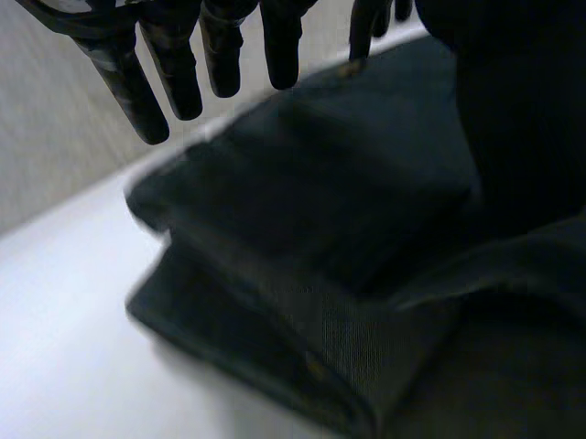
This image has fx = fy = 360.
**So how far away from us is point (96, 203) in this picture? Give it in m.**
Approximately 0.587 metres.

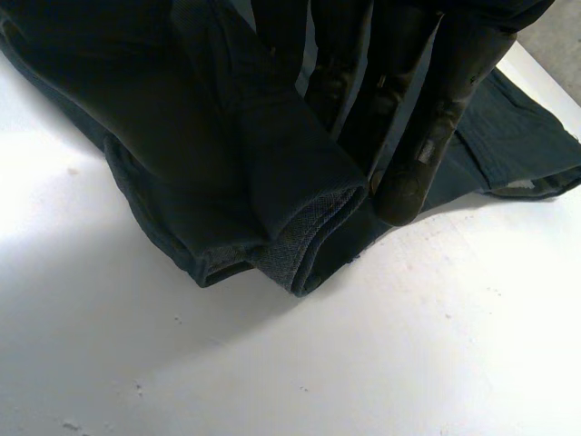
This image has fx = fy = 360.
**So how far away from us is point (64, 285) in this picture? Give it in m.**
Approximately 0.110 metres.

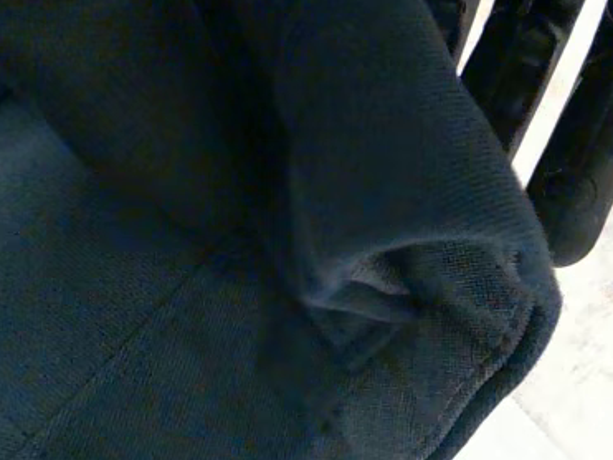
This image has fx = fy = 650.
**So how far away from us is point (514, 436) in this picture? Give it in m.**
Approximately 0.558 metres.

